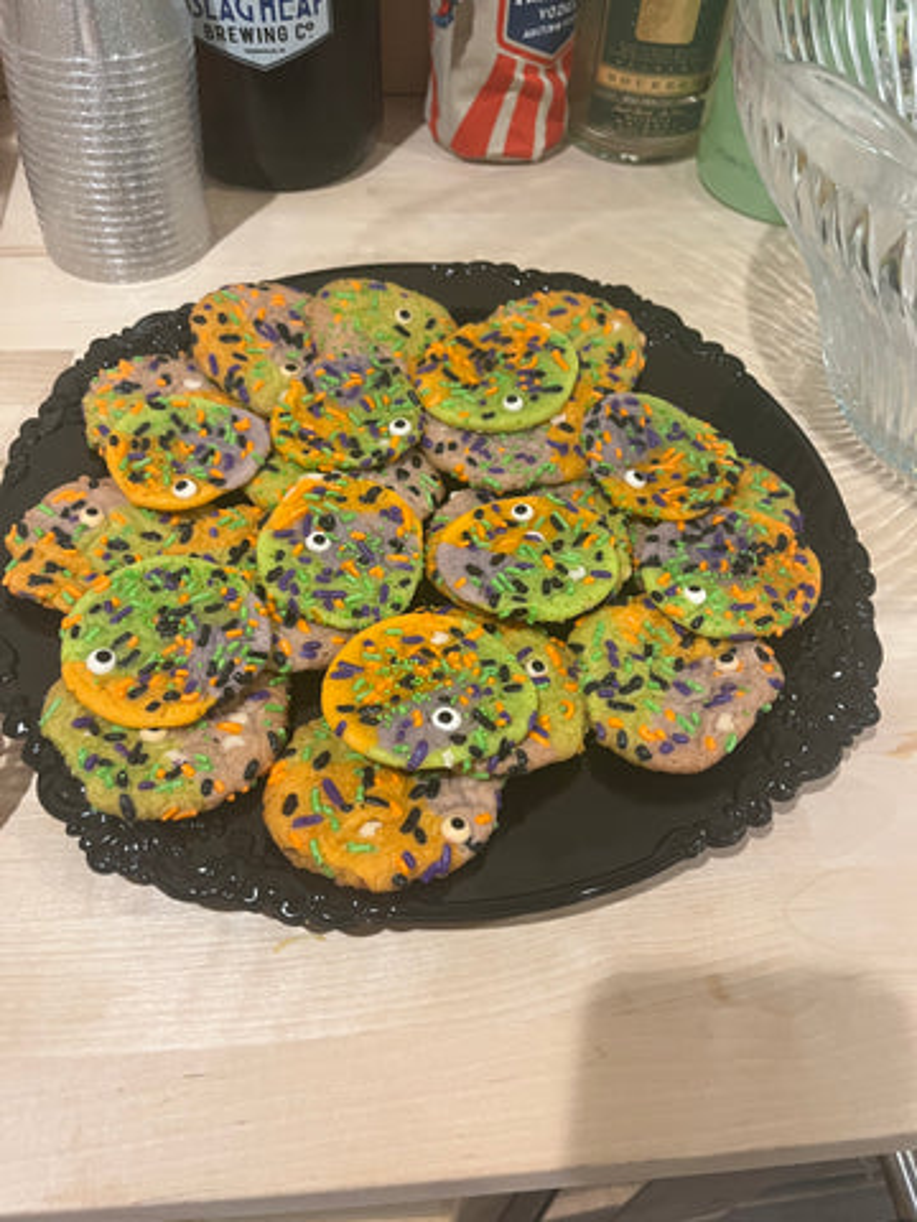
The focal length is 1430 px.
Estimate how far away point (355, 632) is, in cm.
49.2
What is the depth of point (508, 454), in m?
0.536
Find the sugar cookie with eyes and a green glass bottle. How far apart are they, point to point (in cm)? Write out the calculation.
Sugar cookie with eyes: pixel (169, 752), depth ≈ 45.9 cm
Green glass bottle: pixel (729, 151), depth ≈ 66.1 cm
Gap across the image ≈ 33.7 cm
Depth gap = 66.1 - 45.9 = 20.2 cm
Total distance = √(gap across the image² + depth gap²) = √(33.7² + 20.2²) = 39.3 cm
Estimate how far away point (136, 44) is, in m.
0.542
